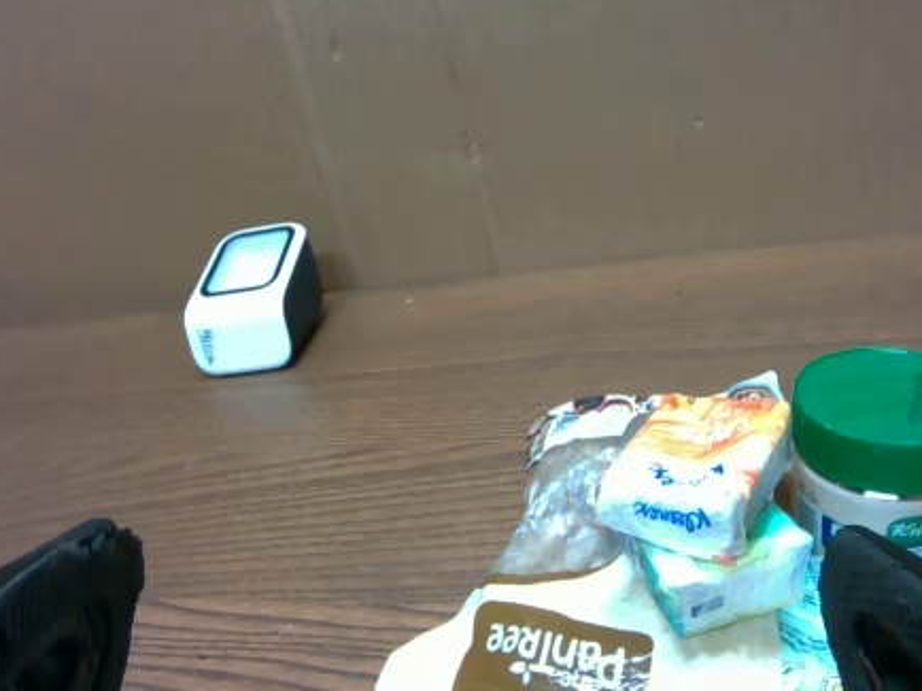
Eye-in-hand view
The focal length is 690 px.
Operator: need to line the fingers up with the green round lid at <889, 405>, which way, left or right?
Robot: right
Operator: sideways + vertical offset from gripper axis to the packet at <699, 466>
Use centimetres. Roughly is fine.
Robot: right by 7, down by 8
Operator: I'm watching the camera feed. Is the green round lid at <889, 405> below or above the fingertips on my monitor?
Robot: Above.
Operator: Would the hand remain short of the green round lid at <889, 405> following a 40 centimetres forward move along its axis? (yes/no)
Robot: No.
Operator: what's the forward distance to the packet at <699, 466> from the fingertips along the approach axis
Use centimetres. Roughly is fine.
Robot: 12
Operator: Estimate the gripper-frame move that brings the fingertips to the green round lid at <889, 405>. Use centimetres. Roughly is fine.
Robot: right by 15, down by 7, forward by 15
